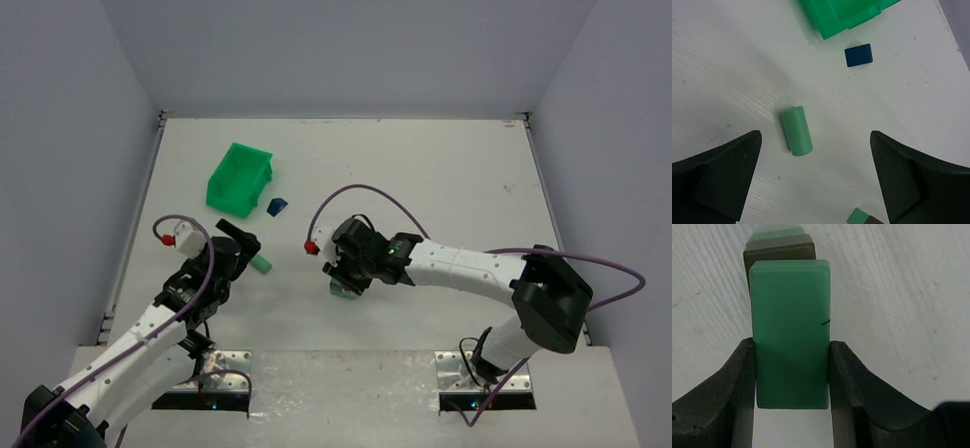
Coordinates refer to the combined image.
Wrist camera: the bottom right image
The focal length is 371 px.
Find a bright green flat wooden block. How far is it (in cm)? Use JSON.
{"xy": [790, 303], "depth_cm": 13.6}
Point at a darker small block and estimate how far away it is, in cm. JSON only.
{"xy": [777, 249], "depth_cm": 14.7}
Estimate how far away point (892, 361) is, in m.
0.23
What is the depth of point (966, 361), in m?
0.23
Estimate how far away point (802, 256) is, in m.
0.15
